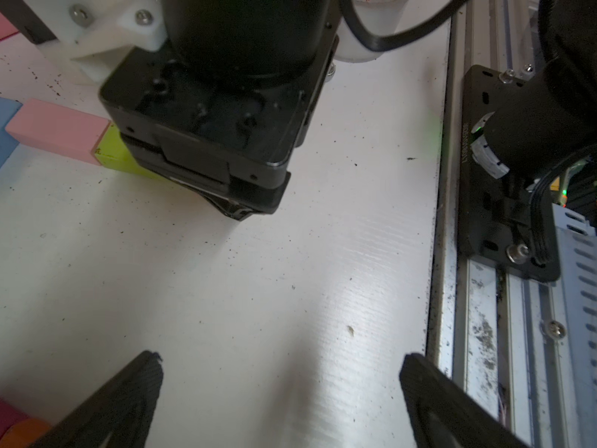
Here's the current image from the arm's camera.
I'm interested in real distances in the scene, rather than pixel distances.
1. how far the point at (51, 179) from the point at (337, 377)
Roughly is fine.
Around 224 mm
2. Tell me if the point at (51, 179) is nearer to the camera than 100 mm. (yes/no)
No
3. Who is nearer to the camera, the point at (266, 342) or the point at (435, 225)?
The point at (266, 342)
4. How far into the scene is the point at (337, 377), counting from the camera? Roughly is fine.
Around 150 mm
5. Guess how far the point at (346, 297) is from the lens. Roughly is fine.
Around 168 mm
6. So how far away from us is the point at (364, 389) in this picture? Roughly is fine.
Around 150 mm
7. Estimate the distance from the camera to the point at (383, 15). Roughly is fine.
Around 220 mm
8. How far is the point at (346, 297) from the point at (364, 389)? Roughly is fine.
Around 50 mm
